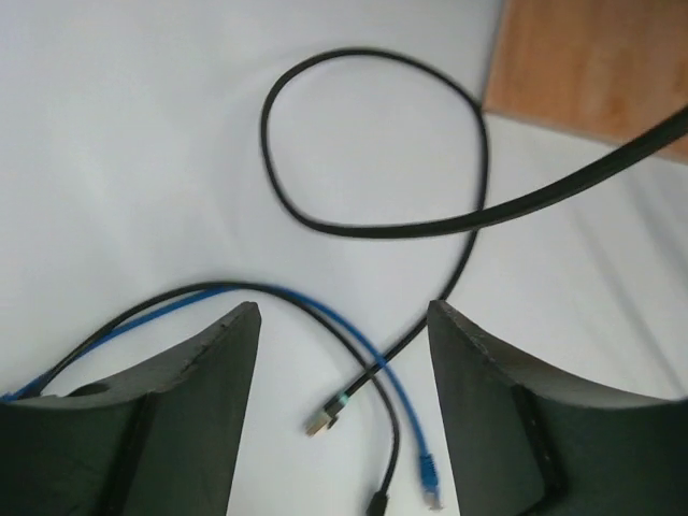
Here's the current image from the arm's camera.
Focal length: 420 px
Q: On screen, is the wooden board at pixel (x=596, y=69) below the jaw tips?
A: no
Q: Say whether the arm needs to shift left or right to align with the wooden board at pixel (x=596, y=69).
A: right
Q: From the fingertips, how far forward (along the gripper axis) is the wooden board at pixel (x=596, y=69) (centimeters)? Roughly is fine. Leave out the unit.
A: 28
